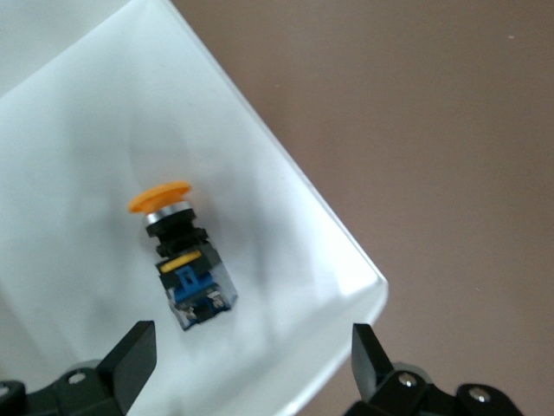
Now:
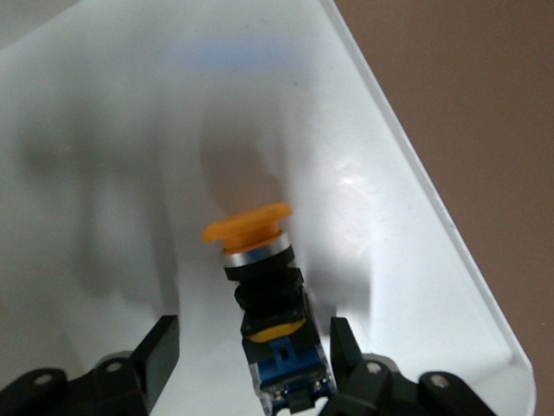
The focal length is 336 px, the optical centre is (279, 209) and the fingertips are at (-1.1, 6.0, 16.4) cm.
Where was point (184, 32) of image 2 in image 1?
[114, 79]
